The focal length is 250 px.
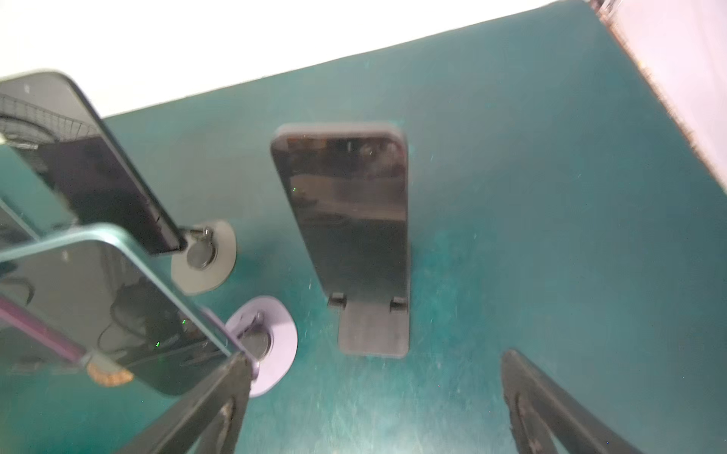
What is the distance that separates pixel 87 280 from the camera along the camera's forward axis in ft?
0.45

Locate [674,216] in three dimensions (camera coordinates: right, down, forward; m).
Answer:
(0.302, -0.004, 0.255)

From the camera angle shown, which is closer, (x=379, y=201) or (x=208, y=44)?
(x=379, y=201)

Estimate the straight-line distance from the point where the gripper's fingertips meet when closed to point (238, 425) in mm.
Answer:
48

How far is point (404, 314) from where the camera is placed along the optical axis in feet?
0.83

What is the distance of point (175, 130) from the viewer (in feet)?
1.26

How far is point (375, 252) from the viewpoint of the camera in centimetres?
18.4

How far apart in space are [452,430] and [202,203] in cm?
36.9

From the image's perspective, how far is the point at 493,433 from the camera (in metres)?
0.22

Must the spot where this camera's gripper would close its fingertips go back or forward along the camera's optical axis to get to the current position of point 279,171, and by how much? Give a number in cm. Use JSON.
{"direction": "forward", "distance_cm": 4.5}

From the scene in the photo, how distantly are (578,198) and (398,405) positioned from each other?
0.27m

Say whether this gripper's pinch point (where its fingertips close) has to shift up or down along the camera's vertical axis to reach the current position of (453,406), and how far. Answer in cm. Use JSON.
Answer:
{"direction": "down", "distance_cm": 10.6}

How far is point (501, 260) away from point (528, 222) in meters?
0.05

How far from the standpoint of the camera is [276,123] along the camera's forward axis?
1.192 ft

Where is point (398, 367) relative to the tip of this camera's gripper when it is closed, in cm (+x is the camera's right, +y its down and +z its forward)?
(2.5, 8.2, 15.1)

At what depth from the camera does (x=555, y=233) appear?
0.27m

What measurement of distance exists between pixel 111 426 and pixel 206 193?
248 mm

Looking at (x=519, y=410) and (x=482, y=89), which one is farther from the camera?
(x=482, y=89)

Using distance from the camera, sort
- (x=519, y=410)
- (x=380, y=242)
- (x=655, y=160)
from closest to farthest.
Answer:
1. (x=519, y=410)
2. (x=380, y=242)
3. (x=655, y=160)

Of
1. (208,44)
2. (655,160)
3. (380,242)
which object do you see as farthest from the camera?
(208,44)

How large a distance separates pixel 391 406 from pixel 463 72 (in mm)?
383

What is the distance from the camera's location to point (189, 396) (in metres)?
0.07

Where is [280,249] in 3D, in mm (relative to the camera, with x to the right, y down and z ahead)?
(-109, 32, 300)

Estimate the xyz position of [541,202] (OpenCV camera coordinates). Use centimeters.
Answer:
(18.2, -1.8, 27.8)

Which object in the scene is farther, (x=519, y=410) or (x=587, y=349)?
(x=587, y=349)

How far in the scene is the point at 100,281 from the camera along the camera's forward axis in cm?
14.0

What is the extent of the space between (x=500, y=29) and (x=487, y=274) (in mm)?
331
